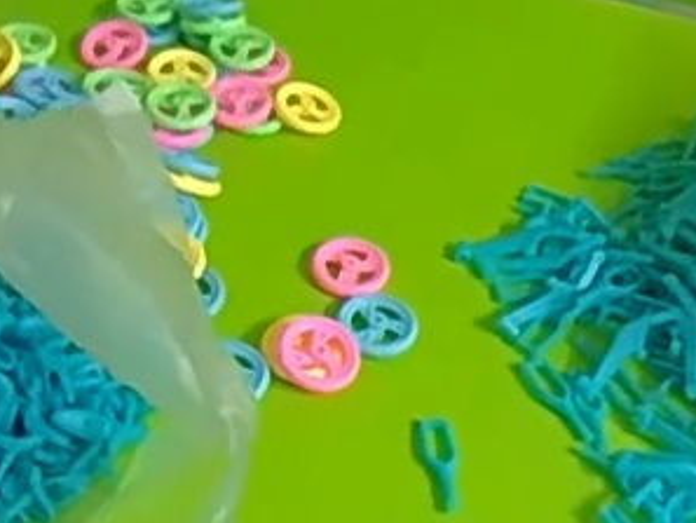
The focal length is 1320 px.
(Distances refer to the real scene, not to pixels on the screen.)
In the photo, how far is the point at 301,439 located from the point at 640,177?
19.2cm

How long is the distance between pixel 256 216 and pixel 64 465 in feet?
0.447

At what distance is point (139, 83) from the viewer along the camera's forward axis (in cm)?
54.0

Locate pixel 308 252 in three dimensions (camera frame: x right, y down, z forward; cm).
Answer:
(-1.5, -0.4, 50.5)

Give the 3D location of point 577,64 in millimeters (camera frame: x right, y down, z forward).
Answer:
(106, -91, 612)

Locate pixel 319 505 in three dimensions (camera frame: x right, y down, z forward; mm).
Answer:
(-9, 80, 436)

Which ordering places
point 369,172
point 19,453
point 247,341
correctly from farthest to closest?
point 369,172 → point 247,341 → point 19,453

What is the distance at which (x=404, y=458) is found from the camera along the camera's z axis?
1.477 feet

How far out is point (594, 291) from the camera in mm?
499

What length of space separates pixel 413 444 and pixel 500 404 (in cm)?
3.7

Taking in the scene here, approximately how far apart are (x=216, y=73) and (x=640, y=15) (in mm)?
219

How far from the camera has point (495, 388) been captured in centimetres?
47.3

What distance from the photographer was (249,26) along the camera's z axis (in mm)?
577

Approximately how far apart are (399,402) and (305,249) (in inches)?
3.04

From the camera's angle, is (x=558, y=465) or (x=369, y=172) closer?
(x=558, y=465)

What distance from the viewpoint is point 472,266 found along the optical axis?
51.0 centimetres

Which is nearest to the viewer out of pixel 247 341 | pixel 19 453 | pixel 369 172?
pixel 19 453

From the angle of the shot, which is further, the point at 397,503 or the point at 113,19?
the point at 113,19

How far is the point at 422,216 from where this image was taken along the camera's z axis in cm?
53.3

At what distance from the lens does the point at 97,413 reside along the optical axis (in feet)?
1.421

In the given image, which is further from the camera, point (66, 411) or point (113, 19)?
point (113, 19)

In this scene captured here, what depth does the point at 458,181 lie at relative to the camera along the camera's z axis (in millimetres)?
549

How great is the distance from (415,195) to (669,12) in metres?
0.197
